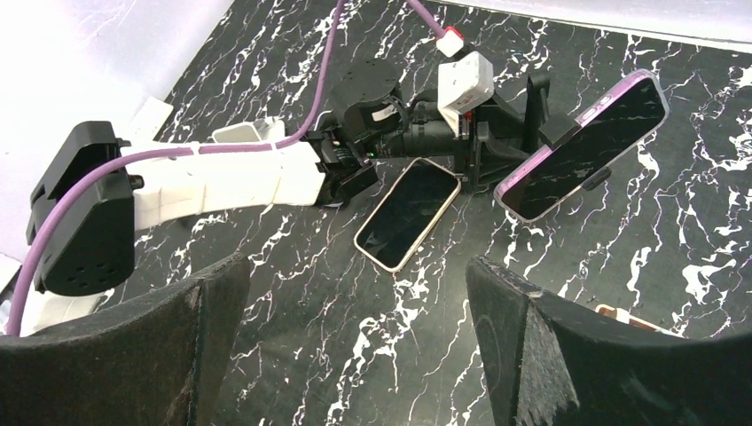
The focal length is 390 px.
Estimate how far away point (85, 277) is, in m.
0.311
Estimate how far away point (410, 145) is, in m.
0.428
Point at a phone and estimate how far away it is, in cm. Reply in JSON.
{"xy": [400, 222], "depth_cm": 49.9}
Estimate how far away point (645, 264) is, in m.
0.411
